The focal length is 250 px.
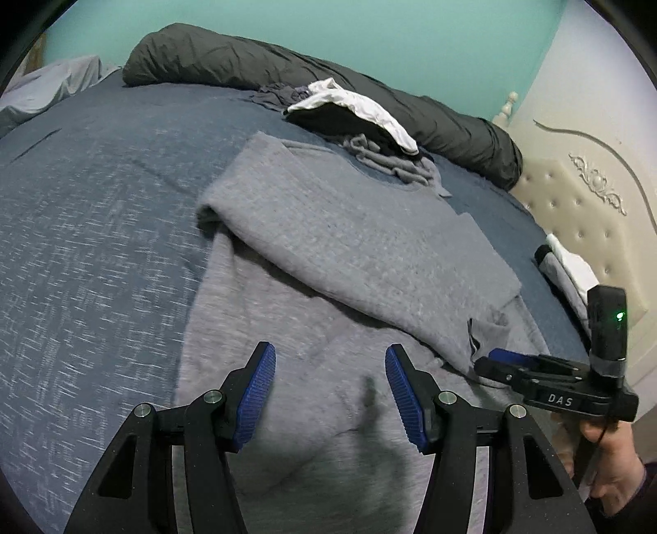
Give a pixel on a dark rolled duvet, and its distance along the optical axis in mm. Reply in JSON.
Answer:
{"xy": [286, 79], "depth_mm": 609}

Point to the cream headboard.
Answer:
[583, 197]

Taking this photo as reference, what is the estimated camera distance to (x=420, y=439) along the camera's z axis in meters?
0.065

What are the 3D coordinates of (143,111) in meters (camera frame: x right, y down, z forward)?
(-0.403, -0.368, 0.342)

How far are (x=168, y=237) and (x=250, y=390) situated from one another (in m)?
0.164

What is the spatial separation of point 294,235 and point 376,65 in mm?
1116

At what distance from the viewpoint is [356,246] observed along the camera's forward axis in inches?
9.55

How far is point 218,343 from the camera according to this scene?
0.481 feet

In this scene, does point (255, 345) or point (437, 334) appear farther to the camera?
point (437, 334)

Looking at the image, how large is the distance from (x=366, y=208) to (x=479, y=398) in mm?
258

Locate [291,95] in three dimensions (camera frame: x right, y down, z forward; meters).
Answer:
(-0.111, -0.548, 0.598)

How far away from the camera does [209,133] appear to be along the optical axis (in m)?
0.340

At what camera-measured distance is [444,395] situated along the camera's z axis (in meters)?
0.074

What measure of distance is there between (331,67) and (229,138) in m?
0.691

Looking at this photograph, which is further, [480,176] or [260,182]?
[480,176]

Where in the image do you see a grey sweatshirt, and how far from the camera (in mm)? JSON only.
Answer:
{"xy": [353, 246], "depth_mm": 241}

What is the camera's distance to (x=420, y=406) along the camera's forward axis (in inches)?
2.87

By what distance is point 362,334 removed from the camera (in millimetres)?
193

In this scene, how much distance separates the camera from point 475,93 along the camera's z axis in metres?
0.894

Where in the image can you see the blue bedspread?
(91, 230)

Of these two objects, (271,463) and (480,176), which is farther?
(480,176)
